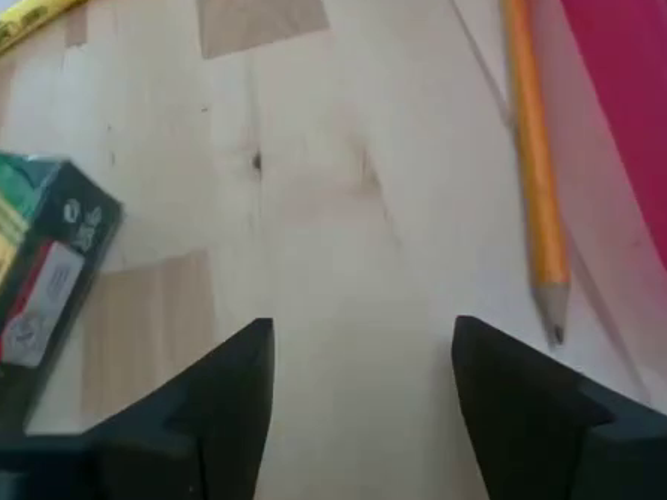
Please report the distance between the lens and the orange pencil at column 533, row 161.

14.0 cm

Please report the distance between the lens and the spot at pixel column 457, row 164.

15.1 cm

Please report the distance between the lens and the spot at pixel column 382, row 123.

16.3 cm

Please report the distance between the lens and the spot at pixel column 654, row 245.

12.9 cm

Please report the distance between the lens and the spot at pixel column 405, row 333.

12.7 cm

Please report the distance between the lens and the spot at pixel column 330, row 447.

11.7 cm

